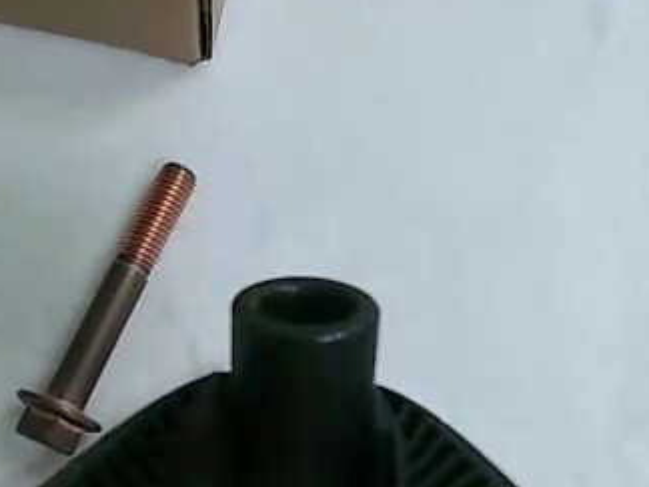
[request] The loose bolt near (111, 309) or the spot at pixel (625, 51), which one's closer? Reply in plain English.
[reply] Measured from the camera, the closer of the spot at pixel (625, 51) and the loose bolt near (111, 309) is the loose bolt near (111, 309).
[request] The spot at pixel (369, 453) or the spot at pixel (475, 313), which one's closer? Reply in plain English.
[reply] Measured from the camera, the closer of the spot at pixel (475, 313) and the spot at pixel (369, 453) is the spot at pixel (369, 453).
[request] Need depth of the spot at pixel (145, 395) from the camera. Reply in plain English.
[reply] The distance from the camera to the spot at pixel (145, 395) is 21.9 centimetres.
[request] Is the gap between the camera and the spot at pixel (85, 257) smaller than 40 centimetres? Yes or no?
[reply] yes
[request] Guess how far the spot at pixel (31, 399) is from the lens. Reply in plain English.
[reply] The spot at pixel (31, 399) has a depth from the camera of 20.1 centimetres.
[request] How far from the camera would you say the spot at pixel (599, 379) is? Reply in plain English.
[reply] The spot at pixel (599, 379) has a depth from the camera of 23.0 centimetres.
